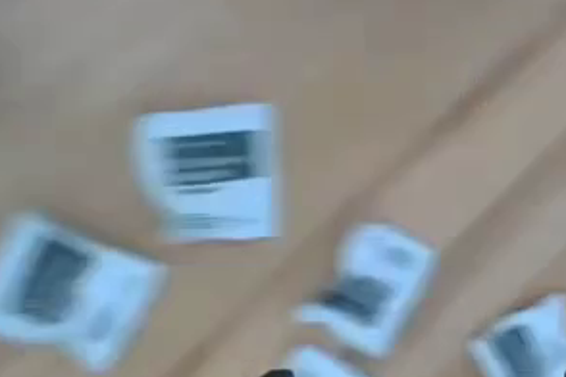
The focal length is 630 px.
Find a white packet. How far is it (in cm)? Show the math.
Pixel: (203, 149)
Endpoints: (138, 176), (278, 171)
Size in pixels = √((278 - 138)² + (176 - 171)²) = 140 px
Physical size ≈ 5.4 cm
Depth = focal length · physical size / size in pixels = 630 · 5.4 / 140 = 24.3 cm
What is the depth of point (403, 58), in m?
0.267
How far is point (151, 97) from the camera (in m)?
0.237
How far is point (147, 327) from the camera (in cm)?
25.1
